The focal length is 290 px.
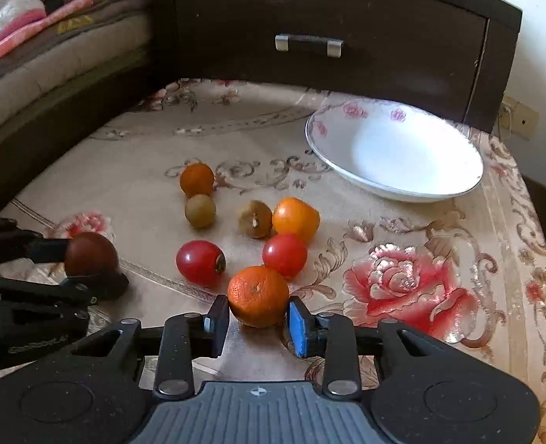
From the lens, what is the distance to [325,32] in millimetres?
319

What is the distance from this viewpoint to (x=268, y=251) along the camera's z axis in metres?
0.182

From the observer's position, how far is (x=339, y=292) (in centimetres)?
18.1

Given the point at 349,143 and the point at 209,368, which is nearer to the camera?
the point at 209,368

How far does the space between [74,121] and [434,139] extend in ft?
1.590

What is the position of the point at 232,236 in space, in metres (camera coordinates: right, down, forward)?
(-0.031, 0.011, 0.219)

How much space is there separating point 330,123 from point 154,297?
0.804 ft

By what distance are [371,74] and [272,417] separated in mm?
397

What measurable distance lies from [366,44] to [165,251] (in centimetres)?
34.2

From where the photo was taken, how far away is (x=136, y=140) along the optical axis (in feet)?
1.069

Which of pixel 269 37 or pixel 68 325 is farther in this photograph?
pixel 269 37

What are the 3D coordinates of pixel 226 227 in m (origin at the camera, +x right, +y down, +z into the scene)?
(-0.037, 0.004, 0.227)

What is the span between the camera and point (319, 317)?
0.334 ft

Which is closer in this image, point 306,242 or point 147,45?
point 306,242

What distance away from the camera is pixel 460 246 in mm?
201

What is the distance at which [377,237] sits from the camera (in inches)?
8.39

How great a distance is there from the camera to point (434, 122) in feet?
0.948
